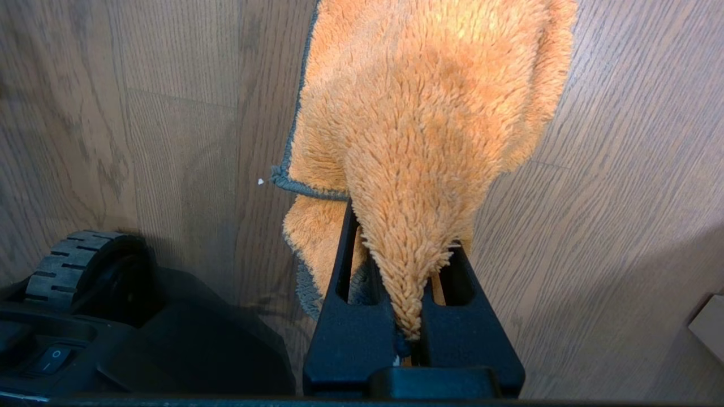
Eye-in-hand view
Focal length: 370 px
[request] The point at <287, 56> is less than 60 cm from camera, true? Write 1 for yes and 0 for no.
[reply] 1
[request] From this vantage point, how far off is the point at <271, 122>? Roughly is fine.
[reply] 40 cm
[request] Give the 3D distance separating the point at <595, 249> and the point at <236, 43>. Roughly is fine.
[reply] 46 cm
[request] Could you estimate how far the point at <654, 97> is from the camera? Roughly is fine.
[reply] 35 cm
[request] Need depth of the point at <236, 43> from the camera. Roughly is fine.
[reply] 37 cm
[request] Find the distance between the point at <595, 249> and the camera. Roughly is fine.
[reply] 42 cm
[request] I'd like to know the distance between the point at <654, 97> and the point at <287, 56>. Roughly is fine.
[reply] 37 cm
